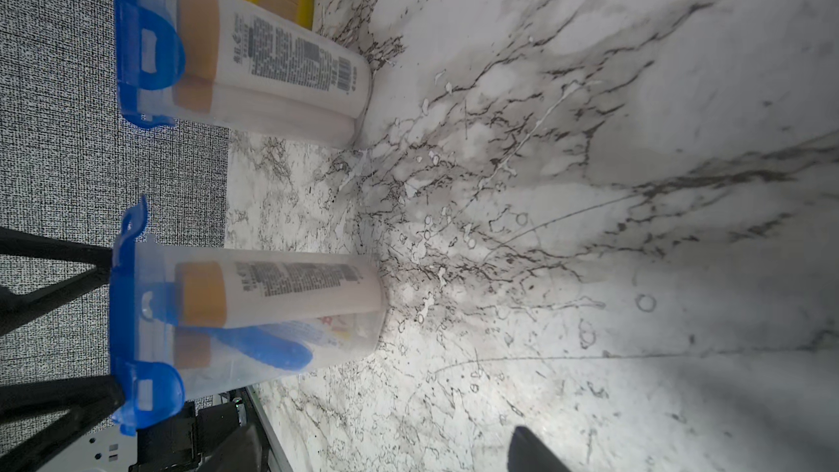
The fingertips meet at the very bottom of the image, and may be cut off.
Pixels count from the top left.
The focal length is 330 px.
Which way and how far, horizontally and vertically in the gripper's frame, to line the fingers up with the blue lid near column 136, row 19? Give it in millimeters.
117 left and 113 up
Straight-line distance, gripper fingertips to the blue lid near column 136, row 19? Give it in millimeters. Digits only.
203
